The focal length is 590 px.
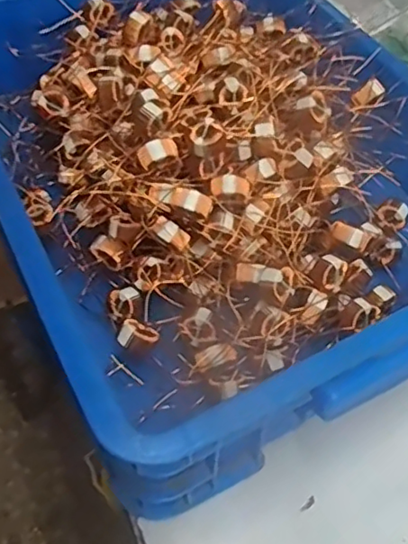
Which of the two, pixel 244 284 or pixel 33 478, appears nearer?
pixel 244 284

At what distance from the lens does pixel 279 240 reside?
403 mm

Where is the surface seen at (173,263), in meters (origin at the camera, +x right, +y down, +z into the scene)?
(-0.020, -0.006, 0.405)

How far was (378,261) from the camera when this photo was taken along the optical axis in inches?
17.16

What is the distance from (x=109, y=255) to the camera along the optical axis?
39.7 cm

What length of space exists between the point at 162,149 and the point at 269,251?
10.1 centimetres

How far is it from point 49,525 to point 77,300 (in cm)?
73.4

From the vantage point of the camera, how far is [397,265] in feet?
1.426

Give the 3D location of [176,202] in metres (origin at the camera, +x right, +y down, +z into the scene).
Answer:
(-0.016, -0.042, 0.363)

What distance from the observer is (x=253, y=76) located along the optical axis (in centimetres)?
41.1

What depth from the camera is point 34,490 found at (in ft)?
3.514

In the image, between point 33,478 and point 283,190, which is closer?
point 283,190

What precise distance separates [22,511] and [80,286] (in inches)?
29.74

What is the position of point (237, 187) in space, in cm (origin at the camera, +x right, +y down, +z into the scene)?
(2.1, -5.2, 36.8)

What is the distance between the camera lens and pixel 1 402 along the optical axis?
1.159 meters

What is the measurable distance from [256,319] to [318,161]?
11.4 cm

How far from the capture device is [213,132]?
36.8cm

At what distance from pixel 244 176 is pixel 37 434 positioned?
2.891 feet

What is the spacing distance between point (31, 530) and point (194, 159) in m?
0.844

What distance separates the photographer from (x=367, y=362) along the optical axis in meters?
0.320
